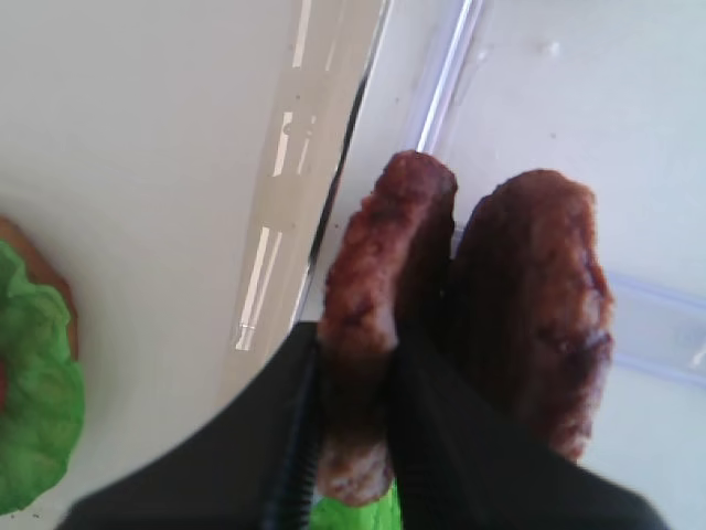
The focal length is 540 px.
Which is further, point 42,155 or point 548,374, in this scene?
point 42,155

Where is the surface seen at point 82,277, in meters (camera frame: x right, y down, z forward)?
(-0.098, 0.011, 0.193)

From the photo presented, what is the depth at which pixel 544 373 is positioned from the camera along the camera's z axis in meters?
0.10

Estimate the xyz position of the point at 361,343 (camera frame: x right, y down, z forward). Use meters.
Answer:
(0.001, 0.018, 0.101)

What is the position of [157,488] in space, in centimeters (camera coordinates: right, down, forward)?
(-2.2, 2.7, 6.0)

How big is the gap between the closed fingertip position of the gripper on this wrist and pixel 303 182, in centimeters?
8.0

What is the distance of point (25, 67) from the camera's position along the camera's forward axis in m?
0.17

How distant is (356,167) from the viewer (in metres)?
0.18

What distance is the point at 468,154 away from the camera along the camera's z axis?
0.604 feet

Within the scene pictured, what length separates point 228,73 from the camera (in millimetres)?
175

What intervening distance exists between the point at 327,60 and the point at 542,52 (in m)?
0.07

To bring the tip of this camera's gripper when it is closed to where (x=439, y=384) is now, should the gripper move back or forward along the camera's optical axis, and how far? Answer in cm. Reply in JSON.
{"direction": "back", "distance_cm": 3.3}

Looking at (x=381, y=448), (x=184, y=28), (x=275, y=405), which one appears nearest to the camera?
(x=275, y=405)

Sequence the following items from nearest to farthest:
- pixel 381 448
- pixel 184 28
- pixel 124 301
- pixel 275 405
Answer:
pixel 275 405 → pixel 381 448 → pixel 184 28 → pixel 124 301

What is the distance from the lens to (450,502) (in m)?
0.06

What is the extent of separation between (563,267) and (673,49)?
0.11 metres

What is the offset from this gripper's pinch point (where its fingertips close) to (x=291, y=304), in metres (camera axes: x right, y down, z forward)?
(-0.023, -0.004, 0.075)

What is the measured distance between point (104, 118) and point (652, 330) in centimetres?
20.7

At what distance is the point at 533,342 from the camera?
0.10m

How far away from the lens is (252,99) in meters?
0.18

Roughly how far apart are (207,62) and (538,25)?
4.18 inches

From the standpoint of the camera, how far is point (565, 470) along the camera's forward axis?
0.06 m

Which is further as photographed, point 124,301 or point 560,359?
point 124,301

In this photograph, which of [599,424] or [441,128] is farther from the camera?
[599,424]

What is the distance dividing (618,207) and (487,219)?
0.07 meters

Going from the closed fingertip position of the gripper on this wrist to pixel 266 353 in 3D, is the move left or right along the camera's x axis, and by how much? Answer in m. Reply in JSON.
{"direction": "left", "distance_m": 0.033}
